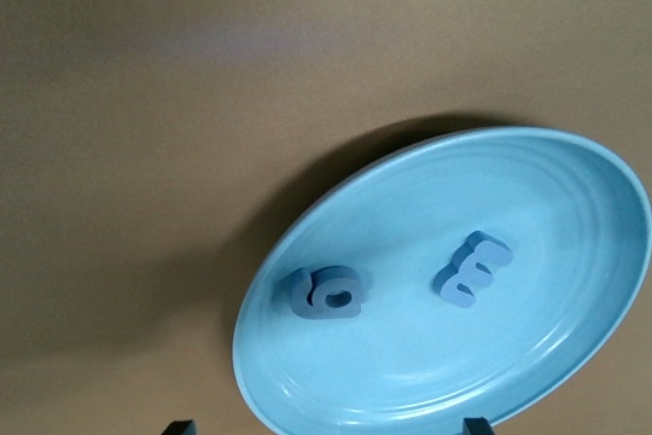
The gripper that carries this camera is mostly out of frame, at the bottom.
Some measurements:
Ignoring sideways offset, the blue plate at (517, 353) is ahead of the fingertips along the gripper's axis by 0.097m.
The left/right displacement of the blue plate relative to the tool tip is 0.099m to the right.
